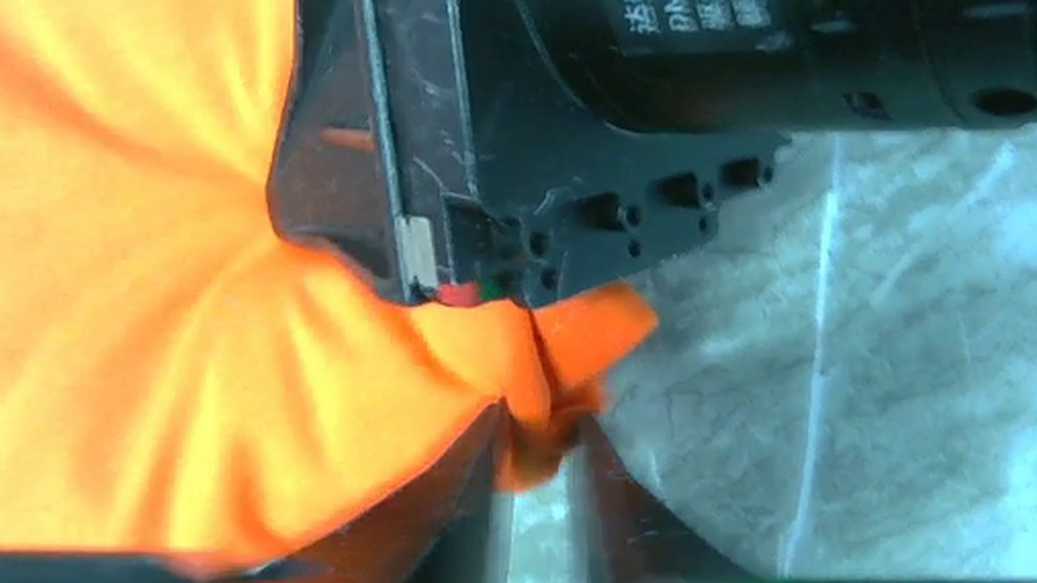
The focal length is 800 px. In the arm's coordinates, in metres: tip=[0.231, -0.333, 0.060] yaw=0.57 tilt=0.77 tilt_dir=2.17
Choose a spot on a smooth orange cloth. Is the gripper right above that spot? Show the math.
Smooth orange cloth: pixel (154, 377)
Going straight down, the gripper lands at: (545, 409)
Error right in the image ≈ -0.094 m
Error up in the image ≈ 0.002 m
Image right, in the arm's axes = (cos(yaw), sin(yaw)) = (cos(0.57), sin(0.57)) = (0.842, 0.540)
Image up, in the arm's axes = (-sin(yaw), cos(yaw)) = (-0.540, 0.842)
Move = error right × image right + error up × image up = -0.094 × (0.842, 0.540) + 0.002 × (-0.540, 0.842) = (-0.080, -0.049) m
Goal = tip + move = (0.231, -0.333) + (-0.080, -0.049) = (0.151, -0.382) m
Distance to move = √((-0.080)² + (-0.049)²) = 0.094 m
Lined up (within 0.02 m)? 0.094 ≥ 0.02, so no
